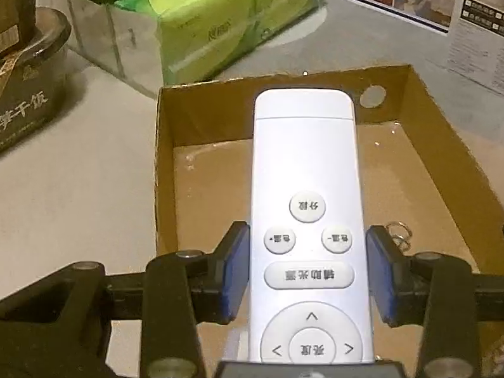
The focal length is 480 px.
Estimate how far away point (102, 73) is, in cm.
48.0
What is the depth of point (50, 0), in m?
0.465
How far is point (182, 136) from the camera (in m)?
0.387
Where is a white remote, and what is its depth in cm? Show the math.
Position in the image: (307, 231)
Edges: (251, 226), (363, 226)
Span in the image = 363 − 251 = 112 px
True span ≈ 3.6 cm
Depth = focal length × true span / span in the image = 480 × 3.6 / 112 = 15.4 cm
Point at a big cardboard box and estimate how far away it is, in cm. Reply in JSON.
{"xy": [420, 174], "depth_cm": 38.6}
